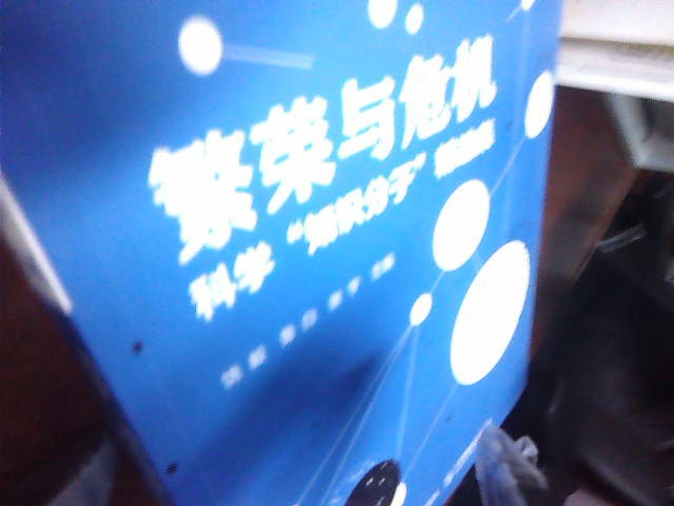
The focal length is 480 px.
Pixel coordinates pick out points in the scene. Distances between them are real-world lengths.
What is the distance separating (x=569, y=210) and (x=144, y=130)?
0.252 metres

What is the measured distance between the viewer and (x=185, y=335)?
0.087m

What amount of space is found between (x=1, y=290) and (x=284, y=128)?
0.055 meters

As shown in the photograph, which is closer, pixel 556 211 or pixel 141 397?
pixel 141 397

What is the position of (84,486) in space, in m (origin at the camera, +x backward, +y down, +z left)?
(-0.083, 0.040, 0.045)

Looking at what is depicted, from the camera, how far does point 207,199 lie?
8.4 cm

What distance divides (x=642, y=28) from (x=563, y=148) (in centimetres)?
9.0

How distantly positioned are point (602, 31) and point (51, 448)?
0.195m

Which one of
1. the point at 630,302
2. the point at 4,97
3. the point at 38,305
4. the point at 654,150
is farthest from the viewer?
the point at 654,150

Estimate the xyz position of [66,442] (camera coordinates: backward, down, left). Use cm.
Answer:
(-9.3, 3.6, 5.4)

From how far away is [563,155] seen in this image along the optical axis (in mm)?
244

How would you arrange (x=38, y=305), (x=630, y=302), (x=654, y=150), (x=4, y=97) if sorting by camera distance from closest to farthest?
(x=4, y=97), (x=38, y=305), (x=630, y=302), (x=654, y=150)

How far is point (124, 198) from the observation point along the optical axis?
7.4 centimetres

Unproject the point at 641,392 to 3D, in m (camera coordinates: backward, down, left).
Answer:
(-0.234, 0.067, -0.144)

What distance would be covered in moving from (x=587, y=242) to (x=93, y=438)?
0.995 feet

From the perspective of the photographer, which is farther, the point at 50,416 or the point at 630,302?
the point at 630,302

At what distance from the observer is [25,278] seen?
7.9 centimetres

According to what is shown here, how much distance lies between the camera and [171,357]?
0.281 feet

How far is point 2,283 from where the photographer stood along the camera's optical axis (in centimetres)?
7.8

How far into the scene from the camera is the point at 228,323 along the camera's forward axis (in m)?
0.095

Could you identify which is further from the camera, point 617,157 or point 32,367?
point 617,157

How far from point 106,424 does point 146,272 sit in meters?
0.037

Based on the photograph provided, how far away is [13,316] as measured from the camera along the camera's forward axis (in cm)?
8.0
